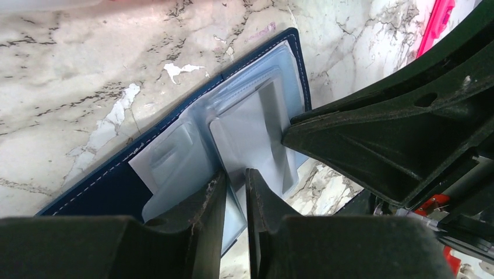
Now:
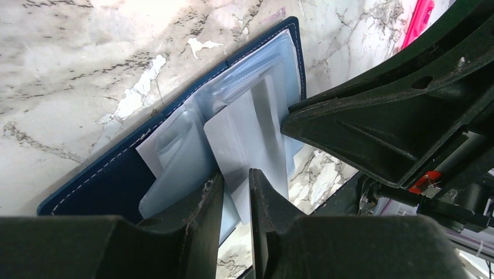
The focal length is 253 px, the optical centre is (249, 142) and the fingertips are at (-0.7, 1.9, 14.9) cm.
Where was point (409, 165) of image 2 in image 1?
[414, 184]
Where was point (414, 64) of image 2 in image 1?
[424, 78]
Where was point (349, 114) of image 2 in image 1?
[351, 129]
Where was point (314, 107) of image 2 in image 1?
[314, 120]
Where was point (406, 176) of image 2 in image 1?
[411, 196]
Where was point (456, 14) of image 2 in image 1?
[471, 25]
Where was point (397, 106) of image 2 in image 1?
[400, 122]
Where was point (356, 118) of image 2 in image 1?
[358, 133]
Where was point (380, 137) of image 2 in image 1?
[383, 153]
